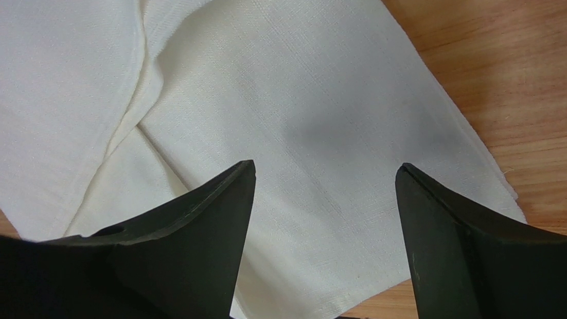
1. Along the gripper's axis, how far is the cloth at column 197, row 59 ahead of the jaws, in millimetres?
57 millimetres forward.
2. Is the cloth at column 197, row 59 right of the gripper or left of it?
Hmm, left.
